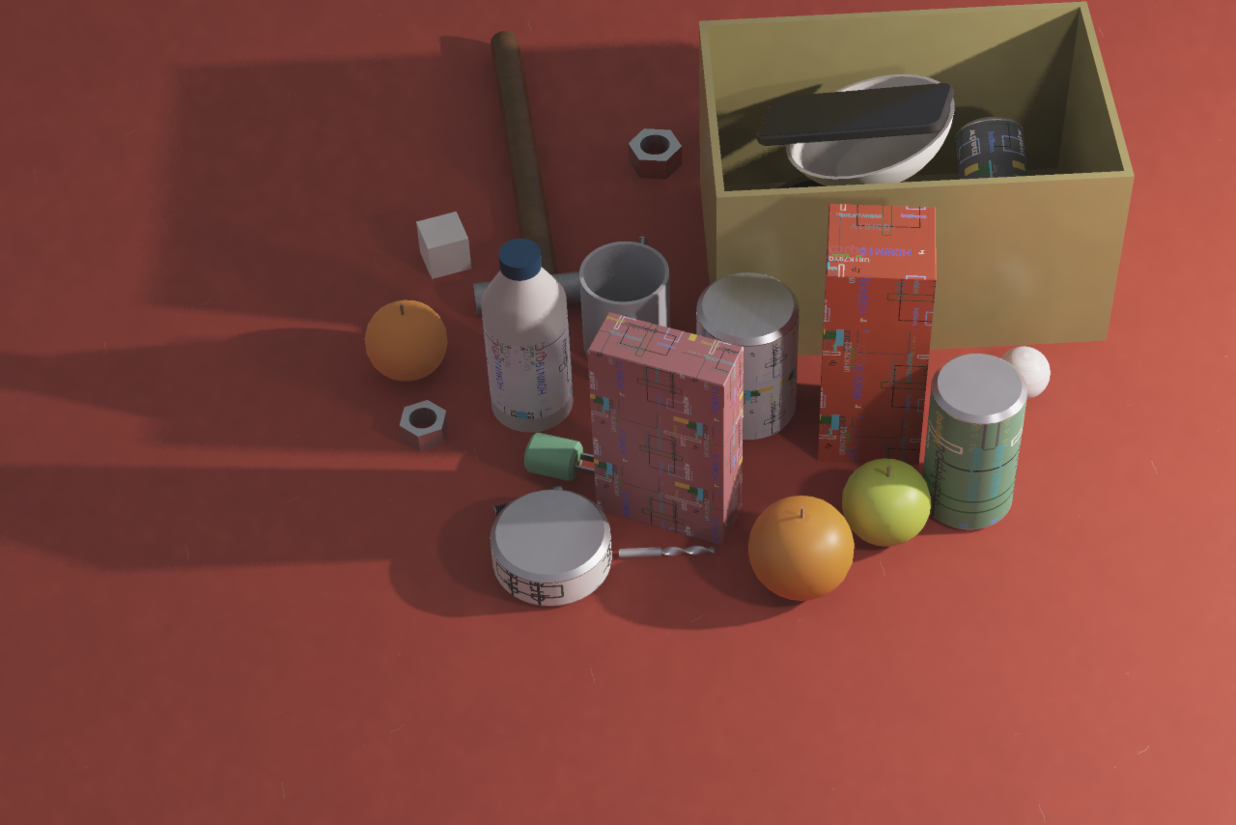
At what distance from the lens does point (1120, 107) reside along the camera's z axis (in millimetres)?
2038

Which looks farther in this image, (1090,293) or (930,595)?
(1090,293)

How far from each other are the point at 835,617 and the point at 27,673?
56.3cm

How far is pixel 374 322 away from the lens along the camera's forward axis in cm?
182.5

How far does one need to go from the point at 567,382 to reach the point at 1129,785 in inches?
19.92

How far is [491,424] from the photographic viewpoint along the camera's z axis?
71.62 inches

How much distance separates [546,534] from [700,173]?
40.8cm

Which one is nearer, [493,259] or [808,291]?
[808,291]

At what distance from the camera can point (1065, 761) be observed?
160.2 cm

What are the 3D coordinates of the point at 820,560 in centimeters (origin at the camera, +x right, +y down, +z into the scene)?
(13.8, 10.1, 165.3)

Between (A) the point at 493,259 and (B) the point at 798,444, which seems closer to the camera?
(B) the point at 798,444

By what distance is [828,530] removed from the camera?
5.442ft

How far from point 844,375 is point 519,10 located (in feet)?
1.974

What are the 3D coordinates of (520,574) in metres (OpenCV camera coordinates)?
(-0.068, 0.113, 1.681)

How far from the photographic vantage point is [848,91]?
185.0 centimetres

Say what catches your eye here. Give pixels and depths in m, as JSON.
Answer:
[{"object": "nut", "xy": [420, 416], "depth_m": 1.817}]

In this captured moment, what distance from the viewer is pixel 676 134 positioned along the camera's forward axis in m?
2.032

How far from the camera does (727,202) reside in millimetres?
1734
